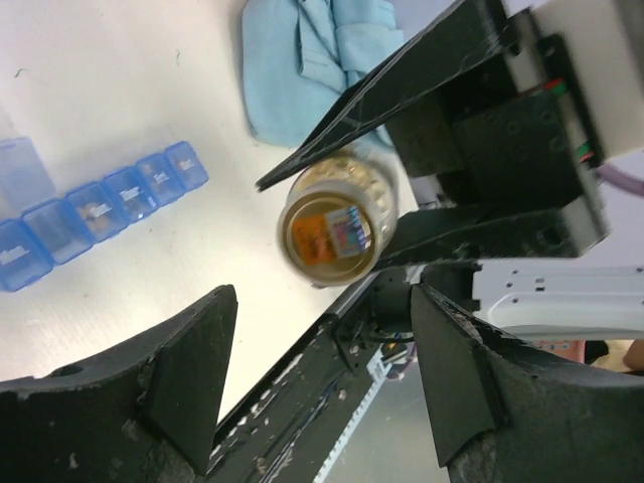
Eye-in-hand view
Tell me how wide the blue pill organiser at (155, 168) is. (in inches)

Around 0.9 in, I'd say.

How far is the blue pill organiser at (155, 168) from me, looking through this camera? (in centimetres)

30.6 cm, roughly.

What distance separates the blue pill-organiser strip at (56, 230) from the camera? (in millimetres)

It's about 249 mm away.

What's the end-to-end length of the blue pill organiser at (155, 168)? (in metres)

It measures roughly 0.038 m.

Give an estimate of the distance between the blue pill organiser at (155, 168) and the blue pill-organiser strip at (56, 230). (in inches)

~3.3 in

